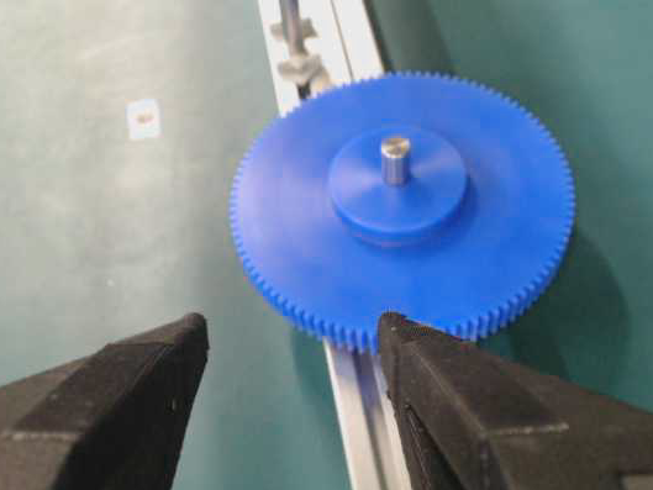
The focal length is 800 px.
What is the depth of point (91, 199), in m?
0.45
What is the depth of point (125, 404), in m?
0.10
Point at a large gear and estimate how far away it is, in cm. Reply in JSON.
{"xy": [457, 247], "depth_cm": 33.2}
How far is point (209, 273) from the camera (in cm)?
40.8
